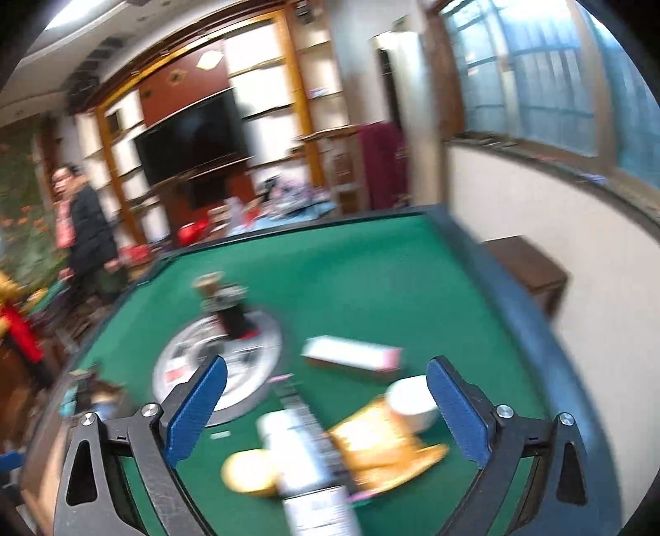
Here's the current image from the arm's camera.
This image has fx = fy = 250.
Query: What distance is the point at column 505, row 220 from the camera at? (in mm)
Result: Roughly 1110 millimetres
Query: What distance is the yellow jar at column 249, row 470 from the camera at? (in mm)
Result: Roughly 160 millimetres
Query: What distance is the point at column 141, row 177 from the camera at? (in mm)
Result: Roughly 2034 millimetres
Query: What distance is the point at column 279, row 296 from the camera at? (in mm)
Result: Roughly 418 millimetres
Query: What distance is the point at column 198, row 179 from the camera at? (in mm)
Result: Roughly 2067 millimetres
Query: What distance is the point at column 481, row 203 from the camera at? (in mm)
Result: Roughly 1338 millimetres
